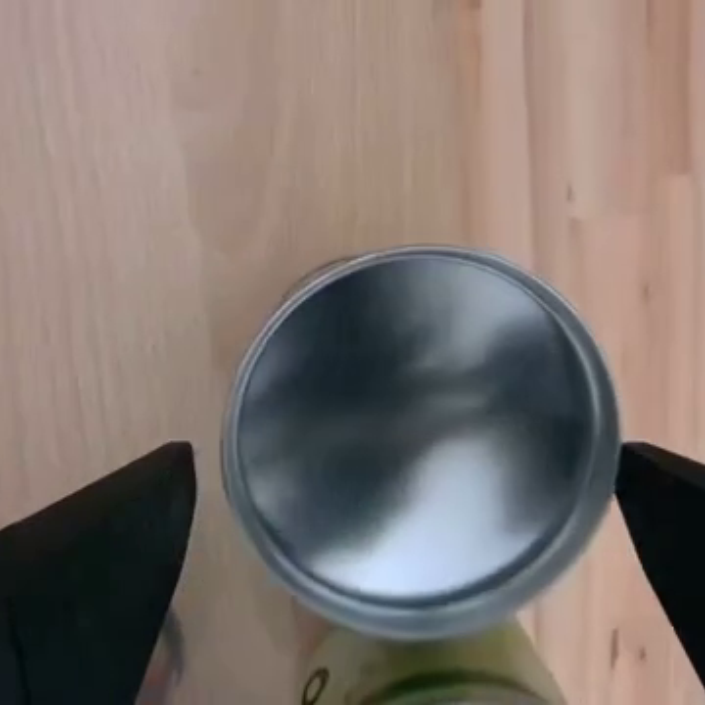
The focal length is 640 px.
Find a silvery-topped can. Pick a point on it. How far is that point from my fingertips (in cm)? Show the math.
Where the fingertips would meet: pixel (419, 465), depth ≈ 10.9 cm
Silvery-topped can: pixel (416, 423), depth ≈ 11.9 cm
Ahead = object depth − fingertip depth = 11.9 − 10.9 = 1.0 cm
Right of the fingertips ≈ 0.0 cm
Down from the fingertips ≈ -0.6 cm
Total distance = √(ahead² + right² + down²) = √(1.0² + 0.0² + (-0.6)²) = 1.2 cm
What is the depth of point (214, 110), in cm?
19.6
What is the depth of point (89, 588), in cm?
7.1
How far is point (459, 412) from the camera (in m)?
0.12
